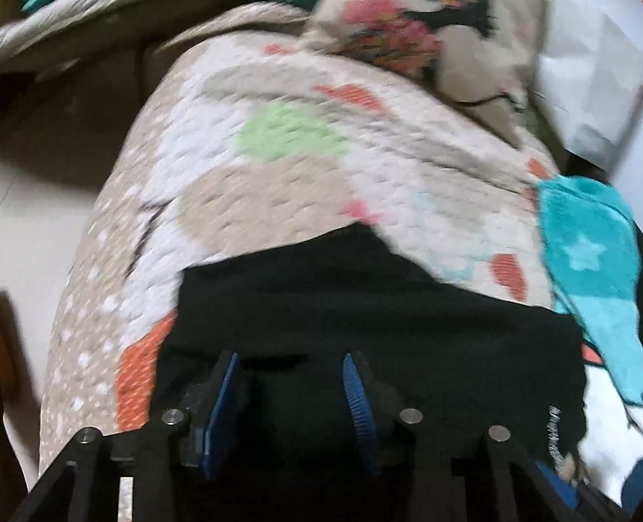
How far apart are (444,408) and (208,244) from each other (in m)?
0.181

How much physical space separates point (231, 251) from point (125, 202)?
10.0 cm

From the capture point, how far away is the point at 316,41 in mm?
335

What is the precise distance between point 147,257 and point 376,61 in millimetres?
380

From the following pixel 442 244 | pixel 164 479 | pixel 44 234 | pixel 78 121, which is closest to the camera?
pixel 164 479

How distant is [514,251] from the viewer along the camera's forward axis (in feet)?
0.973

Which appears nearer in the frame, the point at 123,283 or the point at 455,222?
the point at 123,283

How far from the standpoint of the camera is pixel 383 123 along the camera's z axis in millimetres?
286

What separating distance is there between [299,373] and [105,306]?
0.425 feet

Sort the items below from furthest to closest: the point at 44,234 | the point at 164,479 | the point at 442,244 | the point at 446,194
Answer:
the point at 44,234 → the point at 446,194 → the point at 442,244 → the point at 164,479

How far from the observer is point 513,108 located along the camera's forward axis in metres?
0.359

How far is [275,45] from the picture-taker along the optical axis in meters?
0.323

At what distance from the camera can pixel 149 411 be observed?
0.418ft

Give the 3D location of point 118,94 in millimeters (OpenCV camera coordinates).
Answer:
(-597, -524, 661)

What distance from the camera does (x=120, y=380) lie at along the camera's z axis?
0.441 ft

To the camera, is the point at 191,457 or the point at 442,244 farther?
the point at 442,244

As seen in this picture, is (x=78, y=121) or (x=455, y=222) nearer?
(x=455, y=222)

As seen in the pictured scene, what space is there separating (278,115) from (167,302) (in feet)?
0.629

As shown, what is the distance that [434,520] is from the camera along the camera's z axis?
0.040 meters

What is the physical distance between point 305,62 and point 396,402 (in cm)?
37.1

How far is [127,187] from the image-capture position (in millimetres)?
198

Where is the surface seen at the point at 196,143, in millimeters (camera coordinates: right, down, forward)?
(-98, -97, 217)

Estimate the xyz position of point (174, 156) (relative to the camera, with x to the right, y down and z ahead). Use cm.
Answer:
(-11.3, -8.4, 20.8)
